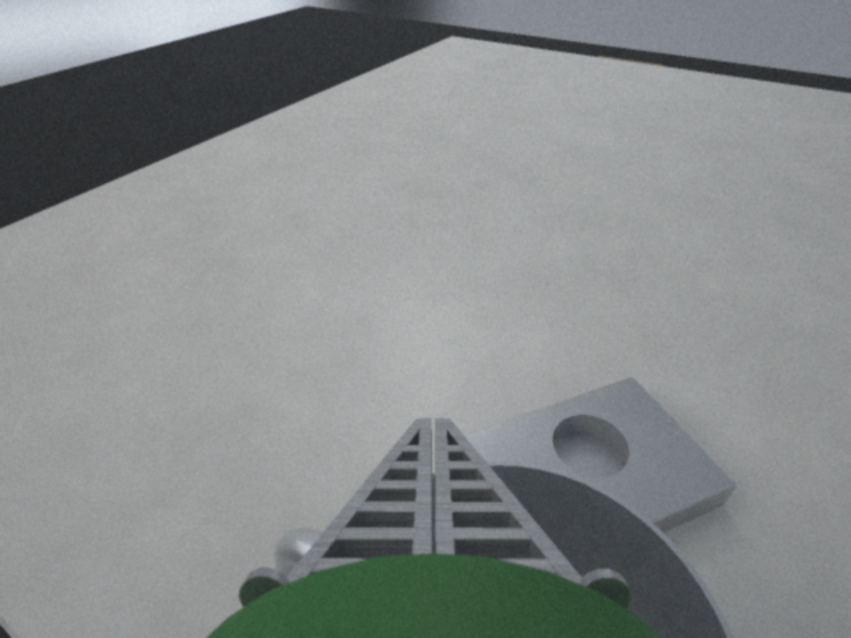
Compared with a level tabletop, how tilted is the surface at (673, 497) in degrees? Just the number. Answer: 0
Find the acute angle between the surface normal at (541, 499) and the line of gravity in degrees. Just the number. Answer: 90
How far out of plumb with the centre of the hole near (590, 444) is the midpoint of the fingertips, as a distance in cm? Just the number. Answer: 10
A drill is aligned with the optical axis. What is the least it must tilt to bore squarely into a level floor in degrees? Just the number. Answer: 49
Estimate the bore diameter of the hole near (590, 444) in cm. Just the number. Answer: 3
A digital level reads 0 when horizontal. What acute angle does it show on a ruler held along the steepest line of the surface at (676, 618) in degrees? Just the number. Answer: 90
